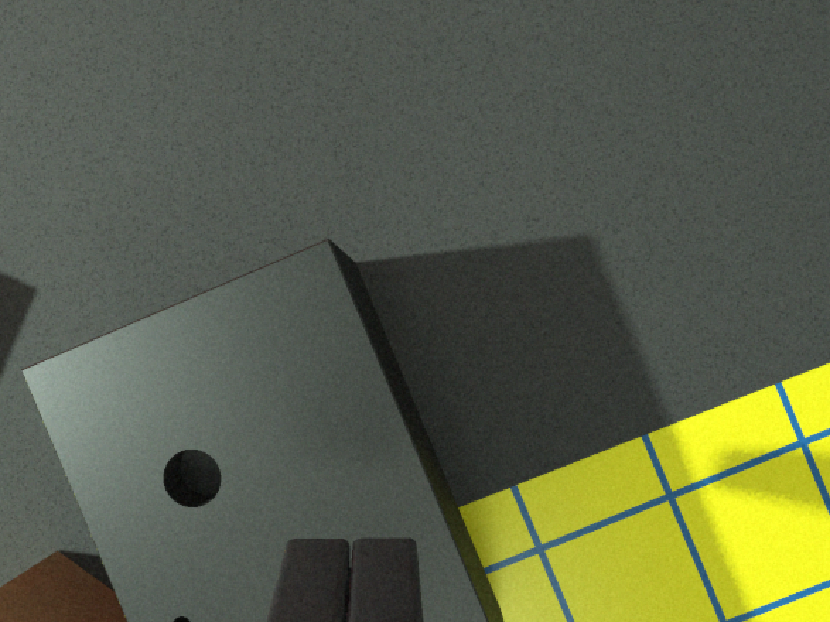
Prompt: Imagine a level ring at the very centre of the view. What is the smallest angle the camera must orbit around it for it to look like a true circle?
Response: 1 deg.

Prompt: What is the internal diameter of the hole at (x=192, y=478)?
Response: 0.016 meters.

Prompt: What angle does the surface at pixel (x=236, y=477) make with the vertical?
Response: 90 deg.

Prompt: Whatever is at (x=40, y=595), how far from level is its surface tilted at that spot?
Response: 90 deg.

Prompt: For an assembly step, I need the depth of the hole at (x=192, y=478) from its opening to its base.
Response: 0.014 meters.

